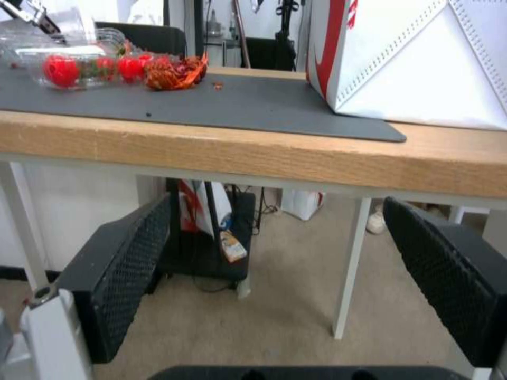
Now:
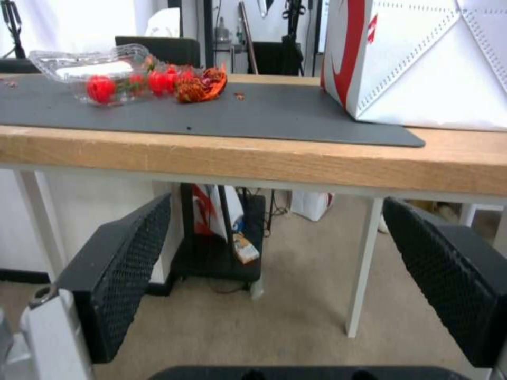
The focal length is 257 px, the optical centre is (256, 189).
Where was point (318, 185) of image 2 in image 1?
[287, 181]
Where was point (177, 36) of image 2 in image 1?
[161, 24]
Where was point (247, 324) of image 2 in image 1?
[232, 324]
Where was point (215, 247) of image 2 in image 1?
[201, 245]
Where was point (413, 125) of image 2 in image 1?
[395, 120]
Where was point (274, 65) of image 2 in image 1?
[267, 61]
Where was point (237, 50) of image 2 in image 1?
[230, 45]
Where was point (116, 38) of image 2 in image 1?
[96, 23]
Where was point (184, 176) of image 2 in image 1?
[139, 167]
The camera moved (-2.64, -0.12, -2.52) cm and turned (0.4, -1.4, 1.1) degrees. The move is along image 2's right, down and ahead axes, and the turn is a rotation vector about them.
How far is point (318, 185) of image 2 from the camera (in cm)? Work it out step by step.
In image 1: (287, 181)
Lens distortion: small
With the camera's turn undone = (287, 181) rotated by (-0.4, 1.4, -1.1) degrees = (293, 182)
Shift in x = 293 - 318 = -25 px
Pixels from centre = 293 - 256 = 37 px
Depth = (focal length × move right - pixels from centre × move ahead) / shift = (257 × (-2.64) - 37 × (-2.52)) / (-25) = (-678.48 - (-93.24)) / (-25) = -585.24 / (-25) = 23.4 cm
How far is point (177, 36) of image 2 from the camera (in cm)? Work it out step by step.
In image 1: (161, 24)
Lens distortion: small, but non-square pixels can throw off triangulation
Depth by eye ≈ 78.7 cm
